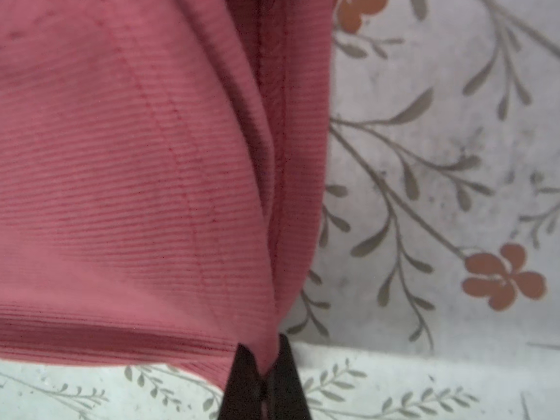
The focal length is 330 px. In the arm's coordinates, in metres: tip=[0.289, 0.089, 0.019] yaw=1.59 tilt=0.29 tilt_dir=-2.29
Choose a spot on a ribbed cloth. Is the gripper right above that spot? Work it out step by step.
Ribbed cloth: pixel (66, 49)
Where the gripper would land: (267, 329)
Error right in the image: about -0.036 m
Error up in the image: about 0.078 m
Image right, in the arm's axes = (cos(yaw), sin(yaw)) = (cos(1.59), sin(1.59)) = (-0.019, 1.000)
Image up, in the arm's axes = (-sin(yaw), cos(yaw)) = (-1.000, -0.019)
Move = error right * image right + error up * image up = -0.036 * (-0.019, 1.000) + 0.078 * (-1.000, -0.019) = (-0.077, -0.037) m
Target = tip + move = (0.289, 0.089) + (-0.077, -0.037) = (0.212, 0.052) m
Length of the move = sqrt((-0.077)^2 + (-0.037)^2) = 0.085 m
Lined up (within 0.02 m)? 0.085 >= 0.02, so no
